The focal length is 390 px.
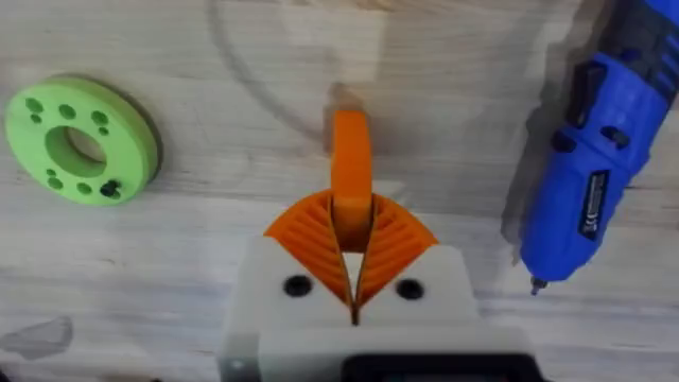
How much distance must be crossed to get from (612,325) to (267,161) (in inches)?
13.25

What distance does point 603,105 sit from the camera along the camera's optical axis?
0.20 meters

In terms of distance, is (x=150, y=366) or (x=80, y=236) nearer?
(x=80, y=236)

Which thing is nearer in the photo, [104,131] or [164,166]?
[104,131]

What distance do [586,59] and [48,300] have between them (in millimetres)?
477

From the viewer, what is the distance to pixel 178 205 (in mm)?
295

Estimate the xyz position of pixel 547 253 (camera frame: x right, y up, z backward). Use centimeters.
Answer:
(13.2, -4.4, -25.2)

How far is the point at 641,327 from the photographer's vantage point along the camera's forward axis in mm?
348

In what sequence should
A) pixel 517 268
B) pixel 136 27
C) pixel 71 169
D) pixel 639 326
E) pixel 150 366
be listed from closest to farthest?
1. pixel 136 27
2. pixel 71 169
3. pixel 517 268
4. pixel 639 326
5. pixel 150 366

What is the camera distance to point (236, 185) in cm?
28.2

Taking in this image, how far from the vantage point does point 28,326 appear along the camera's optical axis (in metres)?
0.39

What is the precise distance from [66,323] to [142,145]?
257mm

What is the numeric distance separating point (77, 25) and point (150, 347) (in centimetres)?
31.6

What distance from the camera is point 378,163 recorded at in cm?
26.7

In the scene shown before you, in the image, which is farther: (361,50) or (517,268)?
(517,268)

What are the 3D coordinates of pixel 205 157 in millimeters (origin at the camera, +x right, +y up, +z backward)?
(-97, 19, -270)

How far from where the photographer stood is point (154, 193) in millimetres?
289

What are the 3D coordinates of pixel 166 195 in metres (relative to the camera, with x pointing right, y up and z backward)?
(-0.133, -0.008, -0.290)

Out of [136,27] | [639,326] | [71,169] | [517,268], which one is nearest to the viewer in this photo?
[136,27]

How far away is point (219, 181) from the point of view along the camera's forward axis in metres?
0.28

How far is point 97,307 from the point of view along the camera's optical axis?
0.37m

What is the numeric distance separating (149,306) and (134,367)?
113 mm

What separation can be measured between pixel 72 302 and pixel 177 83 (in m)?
0.26
